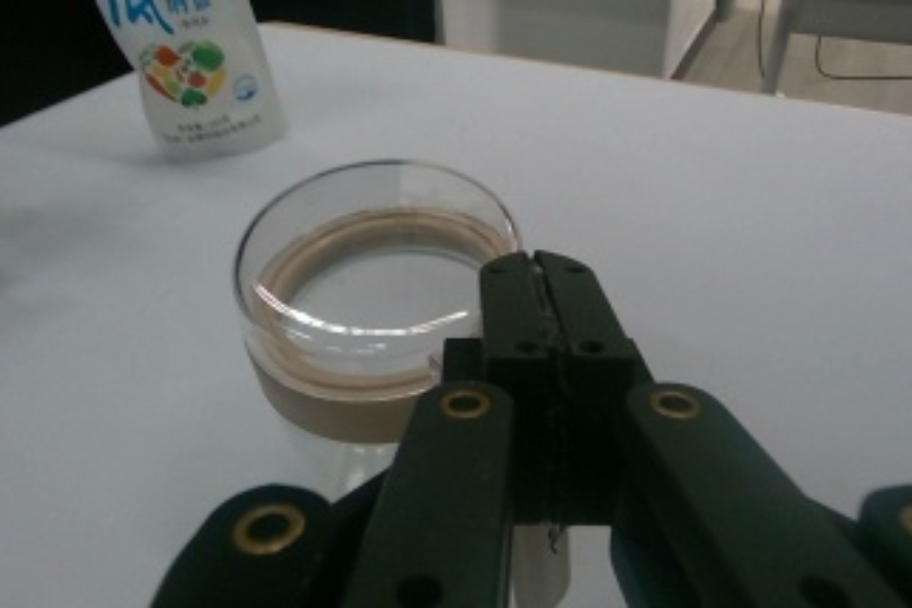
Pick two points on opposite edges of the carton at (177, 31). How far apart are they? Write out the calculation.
Physical span ≈ 8.2 cm
Endpoints: (124, 49), (251, 7)
Apparent span = √((251 - 124)² + (49 - 7)²) = 134 px
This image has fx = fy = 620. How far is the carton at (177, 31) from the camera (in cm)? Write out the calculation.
Depth = focal length × physical span / apparent span = 620 × 8.2 / 134 = 37.9 cm
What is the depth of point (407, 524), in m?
0.054
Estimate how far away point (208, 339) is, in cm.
29.5
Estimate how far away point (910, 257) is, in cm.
30.7
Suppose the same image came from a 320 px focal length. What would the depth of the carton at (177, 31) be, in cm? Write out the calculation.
Depth = focal length × physical span / apparent span = 320 × 8.2 / 134 = 19.6 cm
